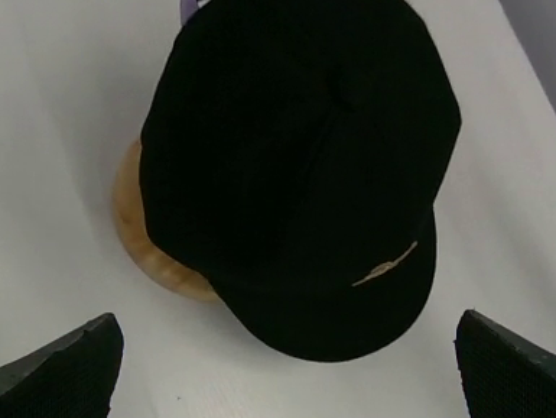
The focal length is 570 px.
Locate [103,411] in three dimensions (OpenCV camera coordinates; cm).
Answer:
(-4.2, 4.9, 13.3)

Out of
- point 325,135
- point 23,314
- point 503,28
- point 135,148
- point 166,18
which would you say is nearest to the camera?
point 325,135

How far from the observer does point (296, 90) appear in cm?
26.3

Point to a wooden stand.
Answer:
(163, 266)

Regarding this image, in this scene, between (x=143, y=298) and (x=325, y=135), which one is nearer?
(x=325, y=135)

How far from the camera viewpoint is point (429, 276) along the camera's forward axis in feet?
1.396

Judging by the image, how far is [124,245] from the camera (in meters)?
0.431

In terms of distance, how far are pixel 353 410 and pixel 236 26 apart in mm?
329

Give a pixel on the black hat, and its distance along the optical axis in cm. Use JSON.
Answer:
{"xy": [298, 139], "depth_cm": 26.4}

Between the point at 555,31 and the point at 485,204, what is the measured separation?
33.3cm

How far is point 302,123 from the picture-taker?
262mm

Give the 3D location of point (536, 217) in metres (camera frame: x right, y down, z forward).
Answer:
(0.305, 0.010, 0.656)

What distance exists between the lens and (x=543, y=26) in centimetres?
80.8

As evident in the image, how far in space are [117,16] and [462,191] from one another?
0.388 meters

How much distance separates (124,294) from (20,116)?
15.6cm

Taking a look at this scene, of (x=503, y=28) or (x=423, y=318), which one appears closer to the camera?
(x=423, y=318)

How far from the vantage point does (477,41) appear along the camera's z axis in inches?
28.61

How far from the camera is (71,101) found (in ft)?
1.510

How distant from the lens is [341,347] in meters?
0.393
